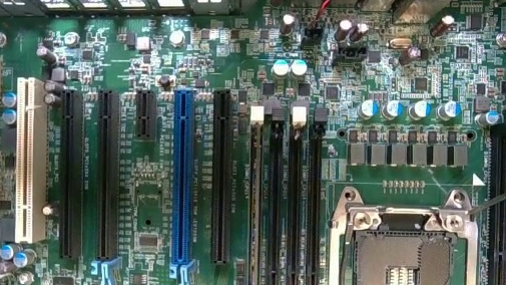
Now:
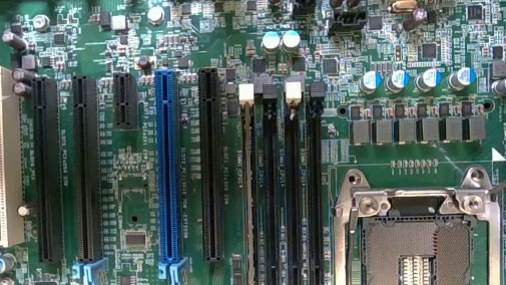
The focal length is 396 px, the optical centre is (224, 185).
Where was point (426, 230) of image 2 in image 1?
[411, 244]
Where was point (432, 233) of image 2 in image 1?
[417, 247]
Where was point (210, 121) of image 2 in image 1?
[223, 137]
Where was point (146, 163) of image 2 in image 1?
[162, 171]
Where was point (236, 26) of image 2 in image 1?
[250, 52]
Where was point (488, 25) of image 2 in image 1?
[473, 64]
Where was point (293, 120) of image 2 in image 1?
[297, 140]
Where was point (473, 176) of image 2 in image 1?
[455, 197]
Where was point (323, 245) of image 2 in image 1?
[319, 254]
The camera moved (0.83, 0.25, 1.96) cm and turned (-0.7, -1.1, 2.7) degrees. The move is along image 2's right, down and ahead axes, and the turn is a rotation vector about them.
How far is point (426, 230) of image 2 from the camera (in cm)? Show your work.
In image 1: (411, 244)
Lens distortion: small
With the camera's turn undone = (411, 244) rotated by (0.7, 1.1, -2.7) degrees = (423, 230)
Parallax in x = 423 − 426 = -3 px, too small to triangulate
Estimated depth ≈ 18.5 cm
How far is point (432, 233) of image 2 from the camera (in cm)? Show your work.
In image 1: (417, 247)
Lens distortion: small
With the camera's turn undone = (417, 247) rotated by (0.7, 1.1, -2.7) degrees = (429, 233)
Parallax in x = 429 − 432 = -3 px, too small to triangulate
Estimated depth ≈ 18.5 cm
